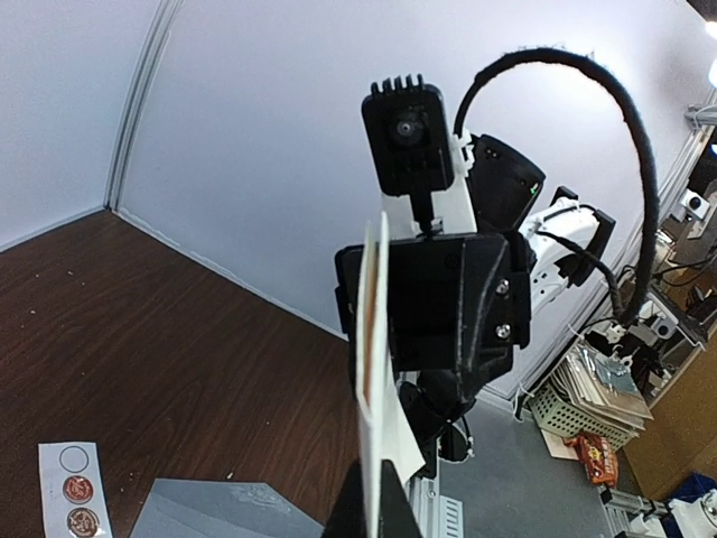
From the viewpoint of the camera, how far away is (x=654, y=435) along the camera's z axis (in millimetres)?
2075

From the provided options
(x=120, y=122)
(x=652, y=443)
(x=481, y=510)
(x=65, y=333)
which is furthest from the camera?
(x=652, y=443)

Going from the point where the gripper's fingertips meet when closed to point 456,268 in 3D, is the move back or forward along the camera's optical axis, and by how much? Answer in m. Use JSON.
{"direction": "forward", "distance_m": 0.081}

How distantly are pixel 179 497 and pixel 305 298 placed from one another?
1.582 feet

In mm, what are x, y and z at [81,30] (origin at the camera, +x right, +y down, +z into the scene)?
(-469, -408, 399)

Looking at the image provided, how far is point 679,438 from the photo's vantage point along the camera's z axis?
186.2 centimetres

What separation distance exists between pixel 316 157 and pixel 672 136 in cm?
68.3

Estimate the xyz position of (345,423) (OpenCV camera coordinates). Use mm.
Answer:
(-34, 207, 526)

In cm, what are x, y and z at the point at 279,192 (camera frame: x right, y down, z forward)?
(-16.6, -16.5, 67.7)

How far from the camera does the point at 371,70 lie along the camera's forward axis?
1.880ft

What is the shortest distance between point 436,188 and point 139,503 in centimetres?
39.0

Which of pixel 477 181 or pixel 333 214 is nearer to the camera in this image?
pixel 477 181

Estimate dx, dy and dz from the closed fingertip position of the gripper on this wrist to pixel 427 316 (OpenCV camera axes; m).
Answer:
(0.028, -0.035, 0.093)

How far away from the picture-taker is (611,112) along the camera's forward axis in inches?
20.97

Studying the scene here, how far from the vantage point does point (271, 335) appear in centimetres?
61.7

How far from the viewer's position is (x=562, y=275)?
467mm

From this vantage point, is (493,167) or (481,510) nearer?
(493,167)

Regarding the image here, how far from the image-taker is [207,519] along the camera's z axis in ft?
1.016

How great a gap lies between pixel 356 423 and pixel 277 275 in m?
0.346

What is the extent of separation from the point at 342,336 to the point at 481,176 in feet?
1.715

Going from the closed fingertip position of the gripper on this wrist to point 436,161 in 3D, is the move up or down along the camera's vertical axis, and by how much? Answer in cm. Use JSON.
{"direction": "up", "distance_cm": 10.7}

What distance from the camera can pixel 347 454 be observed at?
0.478m

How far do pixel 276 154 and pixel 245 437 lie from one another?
482mm

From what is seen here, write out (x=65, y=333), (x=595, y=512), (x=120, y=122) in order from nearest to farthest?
(x=65, y=333) < (x=595, y=512) < (x=120, y=122)

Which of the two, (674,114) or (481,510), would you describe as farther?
(674,114)

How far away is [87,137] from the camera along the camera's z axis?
0.553 metres

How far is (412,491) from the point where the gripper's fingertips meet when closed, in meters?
0.440
